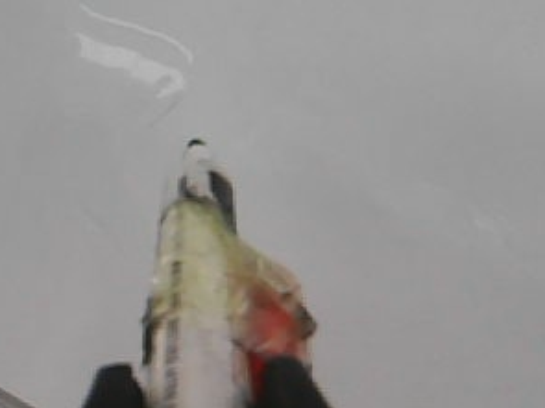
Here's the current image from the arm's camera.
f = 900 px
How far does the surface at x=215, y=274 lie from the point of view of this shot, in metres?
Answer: 0.136 m.
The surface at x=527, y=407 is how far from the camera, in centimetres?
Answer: 28.2 cm.
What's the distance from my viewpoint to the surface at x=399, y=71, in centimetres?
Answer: 29.6 cm.
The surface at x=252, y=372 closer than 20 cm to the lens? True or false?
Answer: True.
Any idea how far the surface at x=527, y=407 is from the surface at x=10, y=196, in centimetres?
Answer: 20.4 cm.
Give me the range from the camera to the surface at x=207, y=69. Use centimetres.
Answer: 32.1 cm.
